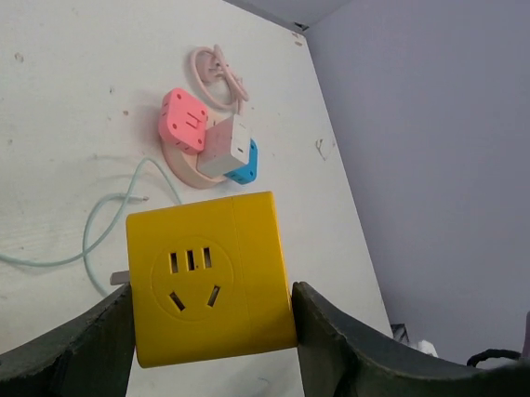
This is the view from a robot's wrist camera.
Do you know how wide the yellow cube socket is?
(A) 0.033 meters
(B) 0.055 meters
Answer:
(B) 0.055 meters
